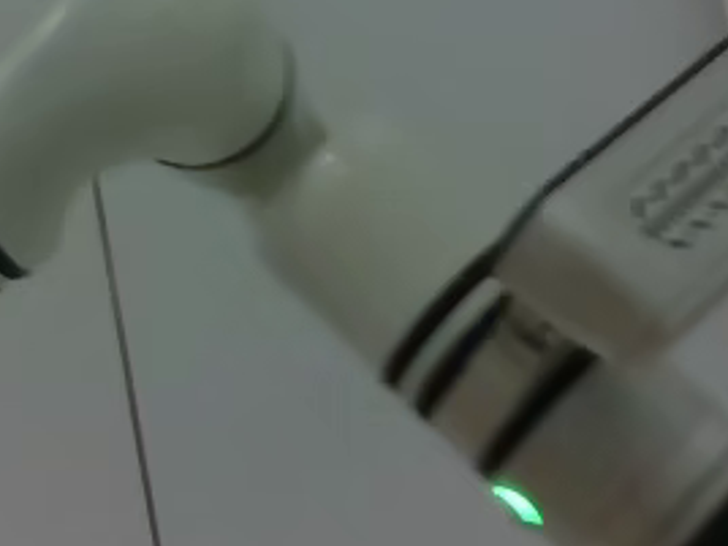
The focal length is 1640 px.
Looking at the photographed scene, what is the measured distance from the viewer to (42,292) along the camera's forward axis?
886mm

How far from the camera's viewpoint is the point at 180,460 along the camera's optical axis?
904 mm

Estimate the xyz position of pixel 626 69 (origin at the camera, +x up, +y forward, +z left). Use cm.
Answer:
(11.6, 94.7, -14.8)

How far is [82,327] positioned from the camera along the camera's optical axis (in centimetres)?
89.2

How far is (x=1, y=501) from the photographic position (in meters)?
0.886

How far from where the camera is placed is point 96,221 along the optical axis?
89.1 centimetres

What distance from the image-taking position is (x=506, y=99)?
0.934m

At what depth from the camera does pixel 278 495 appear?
91.6cm

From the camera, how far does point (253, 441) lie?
2.995ft

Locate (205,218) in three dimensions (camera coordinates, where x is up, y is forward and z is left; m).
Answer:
(0.030, 0.906, 0.088)

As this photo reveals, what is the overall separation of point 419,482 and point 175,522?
138 millimetres

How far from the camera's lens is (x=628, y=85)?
947 millimetres

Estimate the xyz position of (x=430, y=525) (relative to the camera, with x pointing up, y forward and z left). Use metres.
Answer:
(-0.140, 0.934, -0.036)
